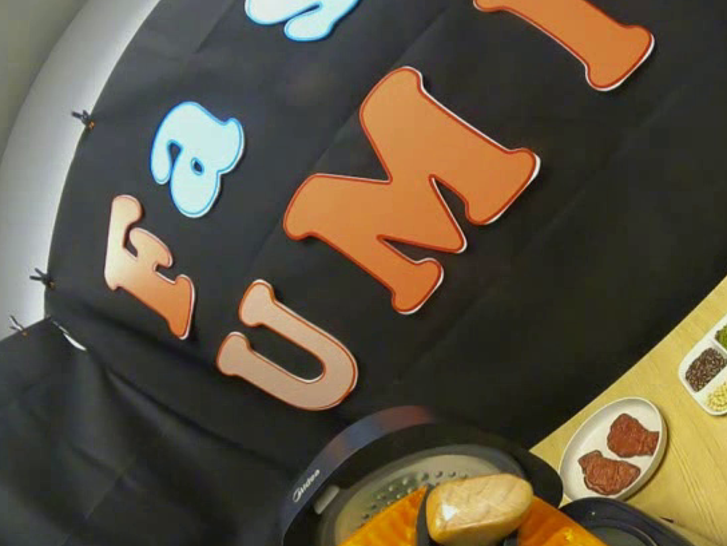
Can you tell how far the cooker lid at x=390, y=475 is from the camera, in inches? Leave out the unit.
11.3
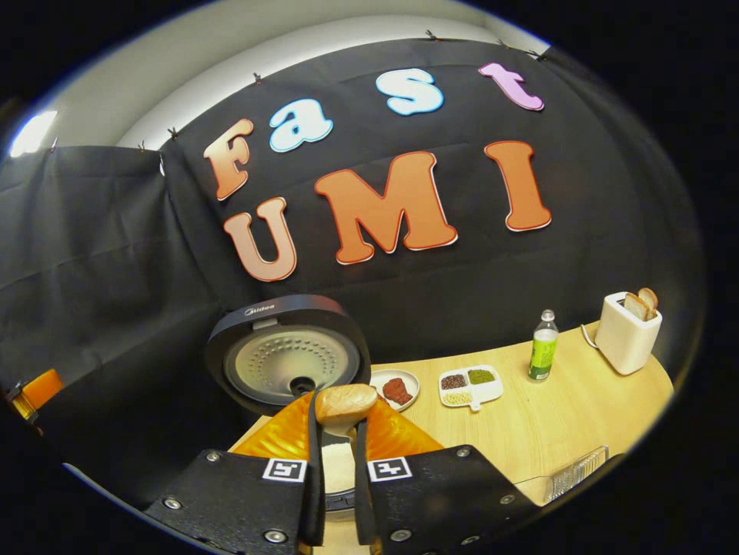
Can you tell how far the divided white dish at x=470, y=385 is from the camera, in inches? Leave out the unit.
21.3
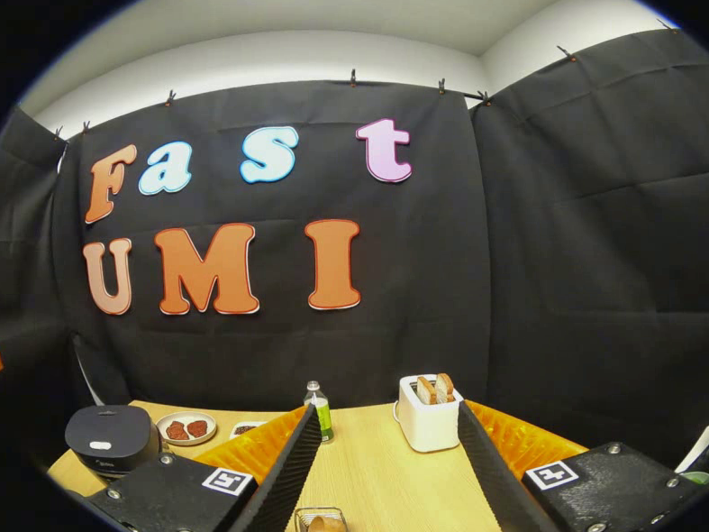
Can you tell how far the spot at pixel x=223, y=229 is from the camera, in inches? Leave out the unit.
33.1
